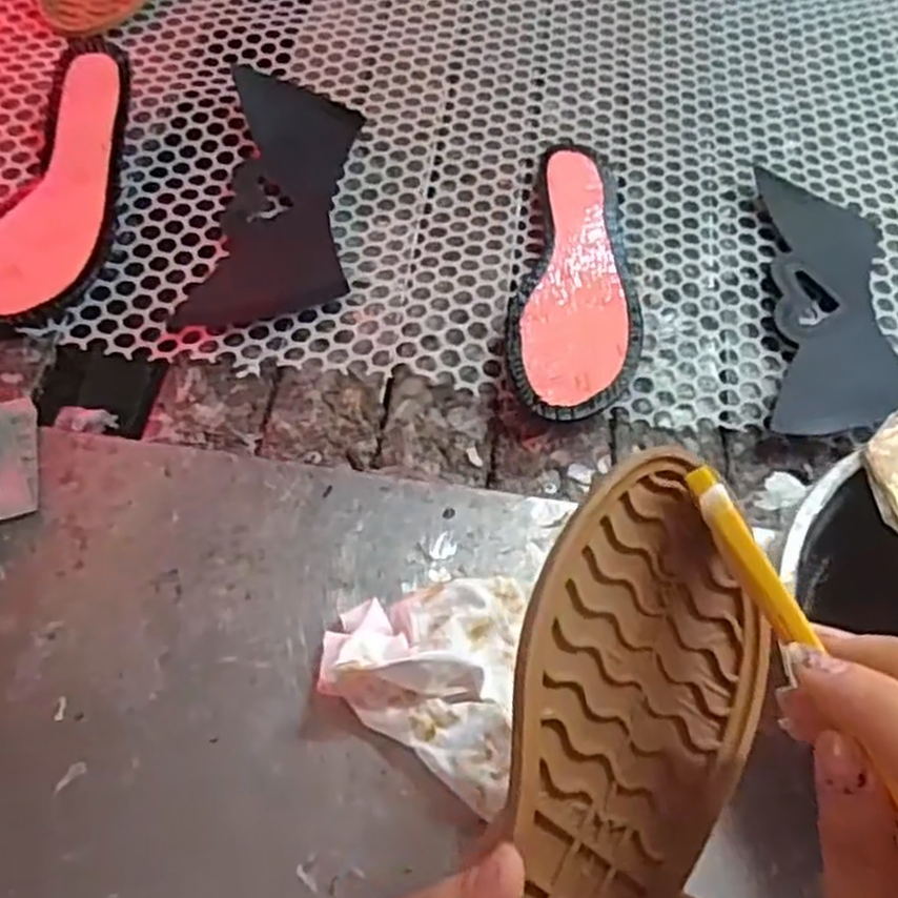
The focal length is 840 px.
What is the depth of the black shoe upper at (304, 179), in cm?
55.1
